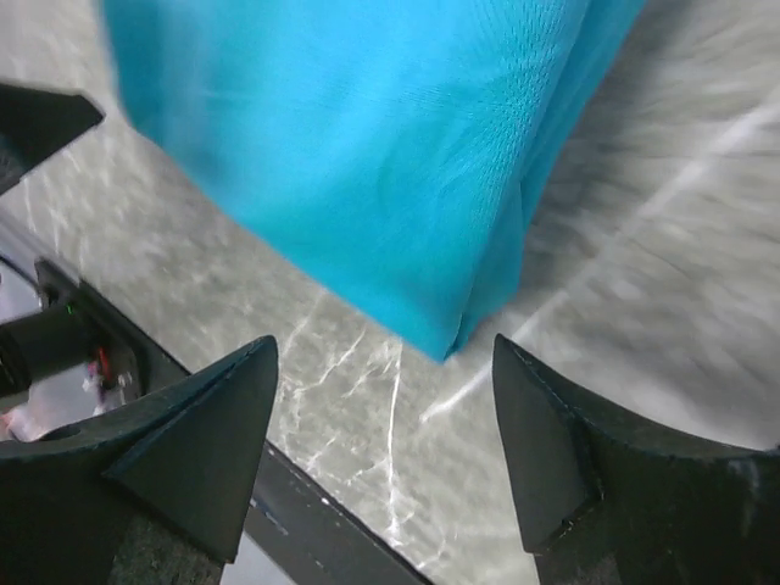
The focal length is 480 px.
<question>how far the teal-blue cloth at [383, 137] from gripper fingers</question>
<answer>approximately 2.5 inches</answer>
